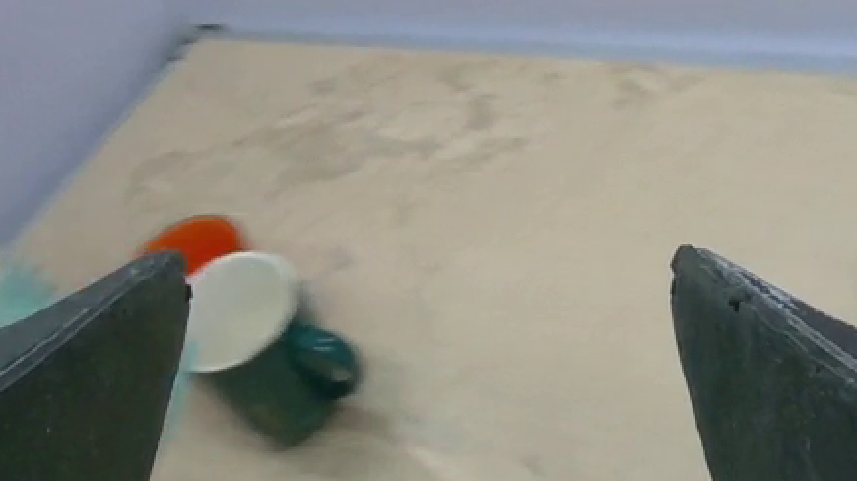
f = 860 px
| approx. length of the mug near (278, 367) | 12.0 cm |
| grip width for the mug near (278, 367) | 7.0 cm |
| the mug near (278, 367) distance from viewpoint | 49.3 cm |
